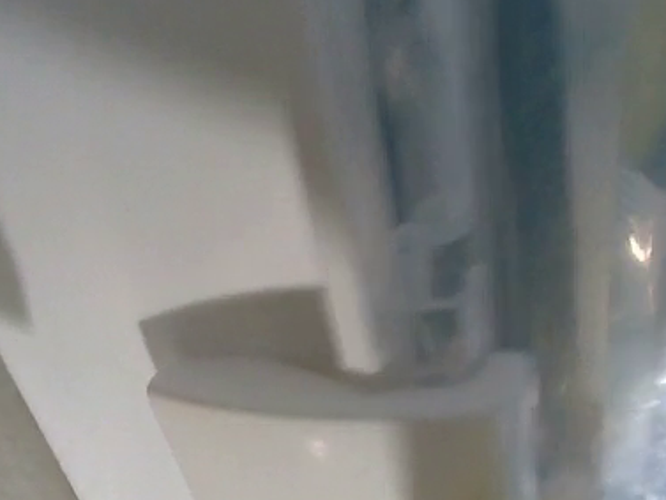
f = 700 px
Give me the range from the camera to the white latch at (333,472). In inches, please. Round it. It's roughly 3in from the lens.
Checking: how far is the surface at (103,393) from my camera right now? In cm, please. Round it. It's about 11cm away.
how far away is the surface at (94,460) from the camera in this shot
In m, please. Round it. The depth is 0.12m.
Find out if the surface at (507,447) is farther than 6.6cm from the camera Yes
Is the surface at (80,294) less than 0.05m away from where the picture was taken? No
